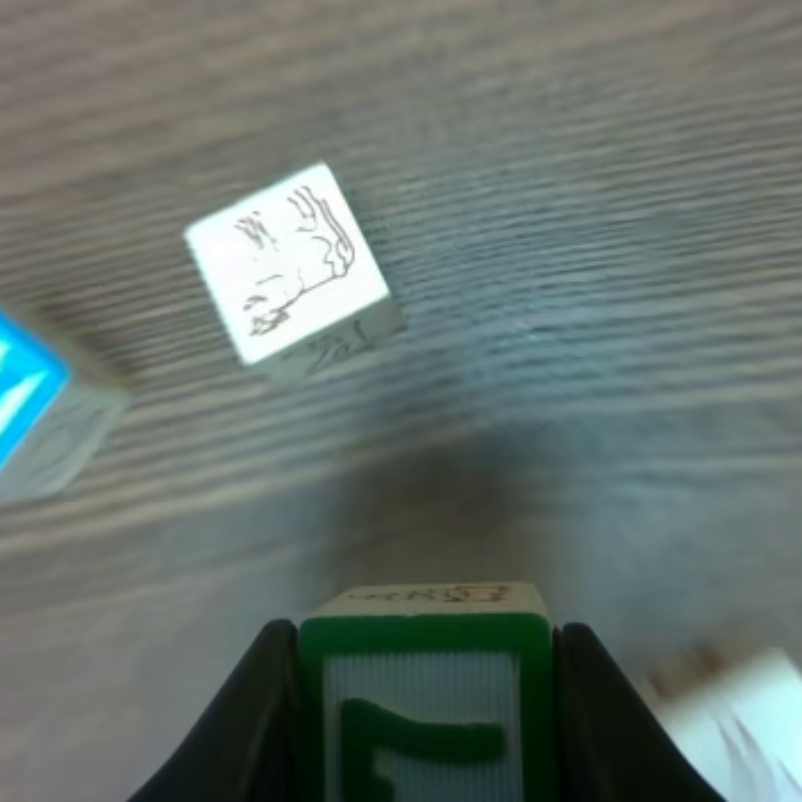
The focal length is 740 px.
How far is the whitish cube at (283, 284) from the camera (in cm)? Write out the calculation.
Real size ≈ 3.0 cm
Edge pixels: (221, 314), (367, 245)
Apparent size = √((367 - 221)² + (314 - 245)²) = 161 px
Depth = focal length × real size / apparent size = 740 × 3.0 / 161 = 13.8 cm
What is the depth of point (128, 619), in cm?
16.2
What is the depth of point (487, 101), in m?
0.172
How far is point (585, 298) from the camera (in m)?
0.166
